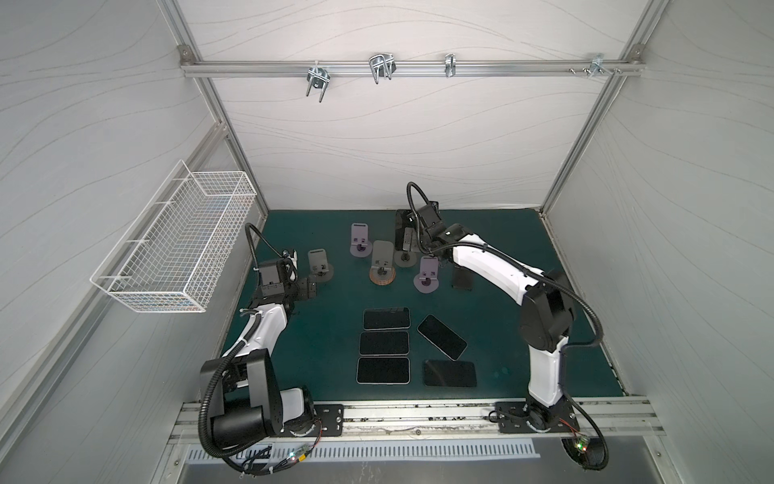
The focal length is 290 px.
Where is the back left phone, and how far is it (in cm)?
(402, 318), 91.9 cm
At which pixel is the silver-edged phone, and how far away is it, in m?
(430, 328), 0.910 m
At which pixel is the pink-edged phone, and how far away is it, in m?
(397, 343), 0.891 m
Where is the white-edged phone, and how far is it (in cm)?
(388, 370), 83.3 cm
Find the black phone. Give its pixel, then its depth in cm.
(437, 374), 104.9 cm
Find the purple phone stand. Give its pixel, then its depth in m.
(428, 278), 0.974 m
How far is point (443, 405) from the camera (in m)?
0.789
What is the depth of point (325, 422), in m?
0.746
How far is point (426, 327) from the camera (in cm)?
91.0
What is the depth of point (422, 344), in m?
0.882
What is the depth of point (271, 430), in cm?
42.0
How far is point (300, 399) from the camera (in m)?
0.648
